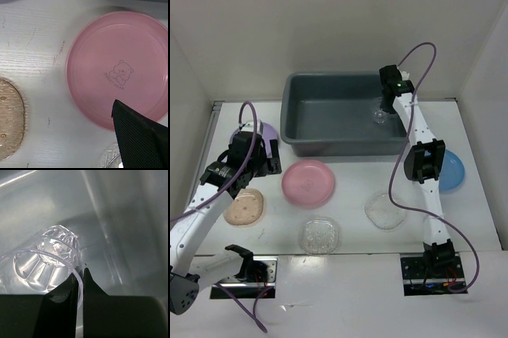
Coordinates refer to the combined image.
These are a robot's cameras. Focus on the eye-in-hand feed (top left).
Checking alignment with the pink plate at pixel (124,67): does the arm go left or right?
Right
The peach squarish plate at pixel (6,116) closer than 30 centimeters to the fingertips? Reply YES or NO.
YES
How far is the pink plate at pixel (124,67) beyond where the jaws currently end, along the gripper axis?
About 15.8 centimeters
